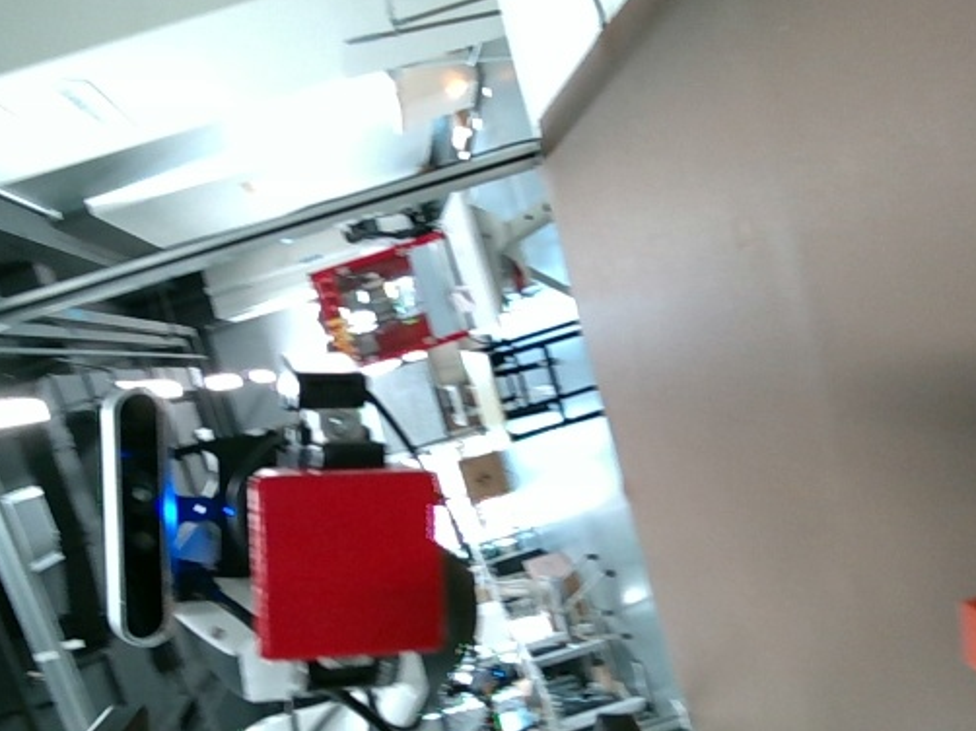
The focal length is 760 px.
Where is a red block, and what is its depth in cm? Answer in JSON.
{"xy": [348, 584], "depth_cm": 21.6}
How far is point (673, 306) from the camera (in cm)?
95.5
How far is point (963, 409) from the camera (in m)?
0.510
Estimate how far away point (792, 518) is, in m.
0.808
